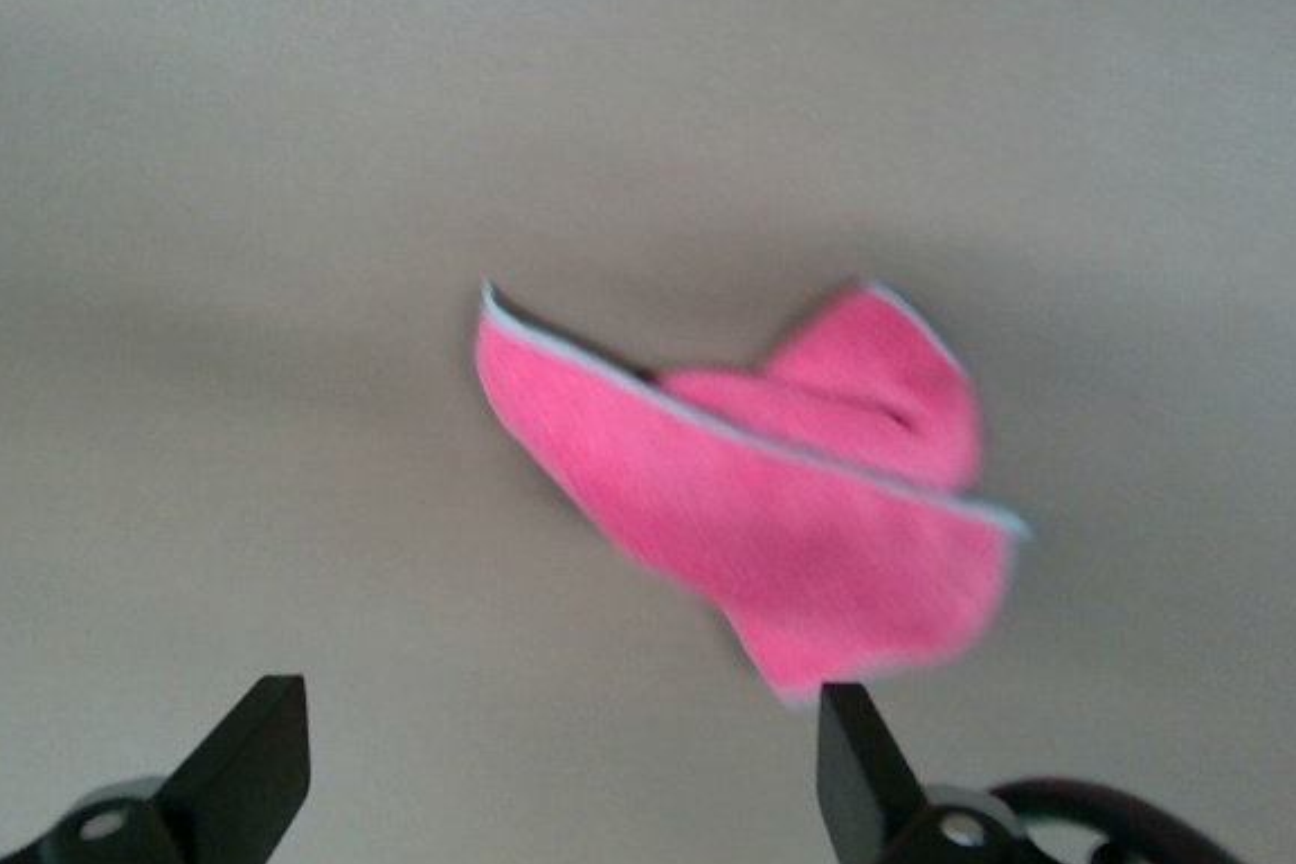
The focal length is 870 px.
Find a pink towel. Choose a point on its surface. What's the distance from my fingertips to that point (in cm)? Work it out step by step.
Where the fingertips would meet: pixel (571, 698), depth: about 16.4 cm
Pink towel: pixel (786, 489), depth: about 31.0 cm
Forward = object depth - fingertip depth = 31.0 - 16.4 = 14.6 cm
Right of the fingertips: about 6.7 cm
Down from the fingertips: about -2.1 cm
Total distance = sqrt(forward^2 + right^2 + down^2) = sqrt(14.6^2 + 6.7^2 + (-2.1)^2) = 16.2 cm
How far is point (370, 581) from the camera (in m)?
0.356
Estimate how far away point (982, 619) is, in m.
0.344
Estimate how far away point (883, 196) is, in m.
0.299
